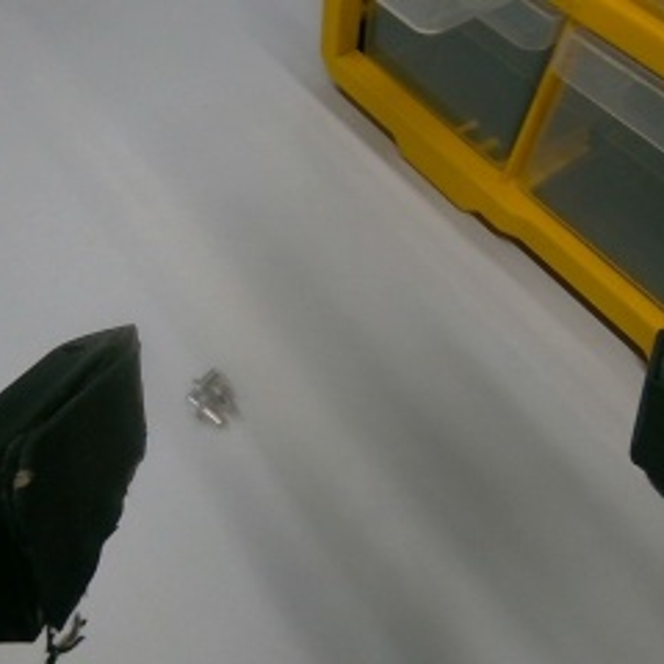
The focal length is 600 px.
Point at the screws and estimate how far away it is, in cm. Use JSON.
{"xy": [211, 399], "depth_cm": 25.0}
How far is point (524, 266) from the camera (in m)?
0.300
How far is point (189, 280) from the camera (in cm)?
28.1
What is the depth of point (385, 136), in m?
0.342
